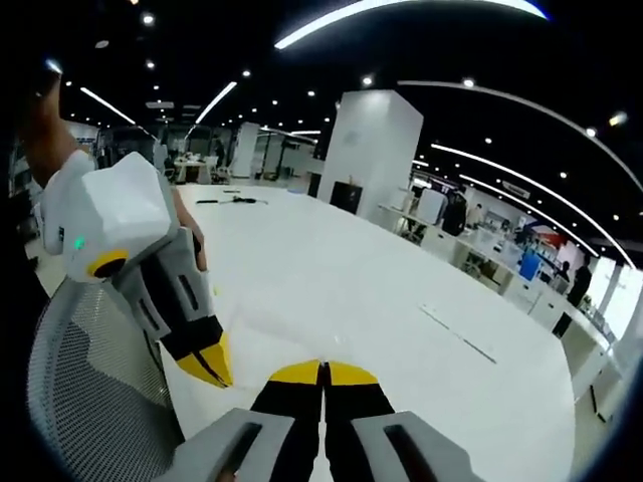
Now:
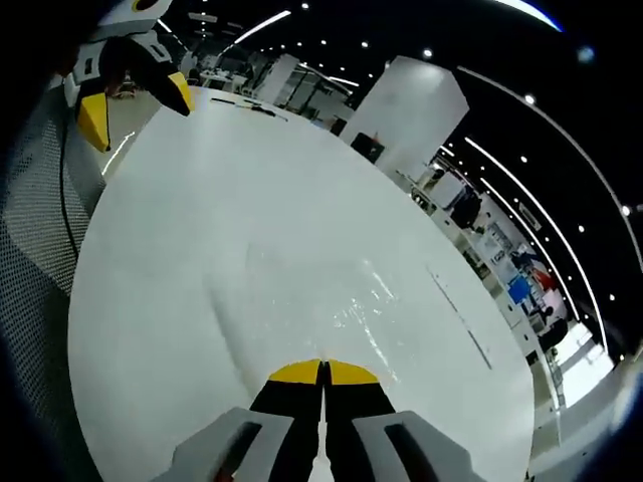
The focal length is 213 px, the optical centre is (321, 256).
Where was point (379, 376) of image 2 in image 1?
hidden
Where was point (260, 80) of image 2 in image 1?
[231, 155]
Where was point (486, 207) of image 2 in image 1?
[475, 200]
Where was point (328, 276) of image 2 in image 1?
[329, 343]
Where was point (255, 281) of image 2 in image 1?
[283, 360]
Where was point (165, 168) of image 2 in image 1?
hidden
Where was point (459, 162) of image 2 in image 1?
[435, 168]
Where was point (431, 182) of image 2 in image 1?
[414, 202]
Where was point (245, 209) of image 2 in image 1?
[262, 312]
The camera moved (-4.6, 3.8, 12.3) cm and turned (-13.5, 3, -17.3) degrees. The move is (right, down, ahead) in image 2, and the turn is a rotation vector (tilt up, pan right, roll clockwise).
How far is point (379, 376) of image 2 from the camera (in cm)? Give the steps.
Same point in image 1: hidden, so can't triangulate
Depth by eye ≈ 18.6 cm
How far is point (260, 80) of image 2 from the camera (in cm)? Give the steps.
Same point in image 1: (231, 155)
Lens distortion: too large to triangulate
Depth by eye ≈ 394.1 cm
